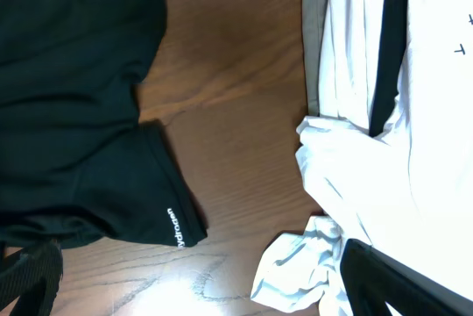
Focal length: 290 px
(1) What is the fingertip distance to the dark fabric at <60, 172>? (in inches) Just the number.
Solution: 12.1
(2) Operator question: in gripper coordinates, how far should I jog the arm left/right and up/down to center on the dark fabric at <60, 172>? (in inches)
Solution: 6.9 left, then 3.6 down
